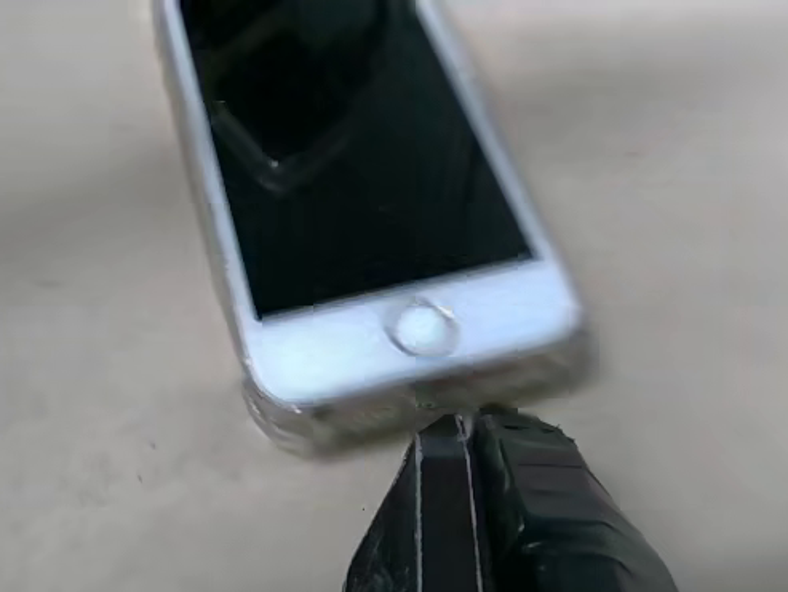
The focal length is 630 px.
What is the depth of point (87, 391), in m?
0.106
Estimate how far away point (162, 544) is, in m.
0.098
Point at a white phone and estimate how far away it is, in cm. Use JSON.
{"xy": [392, 282], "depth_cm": 10.6}
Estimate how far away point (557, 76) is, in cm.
13.8
